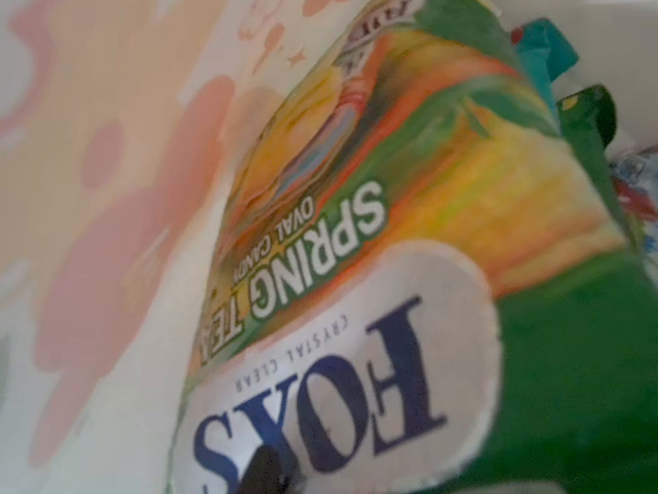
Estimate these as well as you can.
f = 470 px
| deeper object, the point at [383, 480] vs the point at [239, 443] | point at [239, 443] |
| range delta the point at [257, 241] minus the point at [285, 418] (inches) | 1.2 |
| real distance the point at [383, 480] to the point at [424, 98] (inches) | 2.6 |
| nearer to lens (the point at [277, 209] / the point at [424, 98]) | point at [424, 98] |
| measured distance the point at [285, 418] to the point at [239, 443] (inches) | 0.5 |
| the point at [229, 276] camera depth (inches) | 4.8 |
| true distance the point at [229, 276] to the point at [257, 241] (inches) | 0.5 |
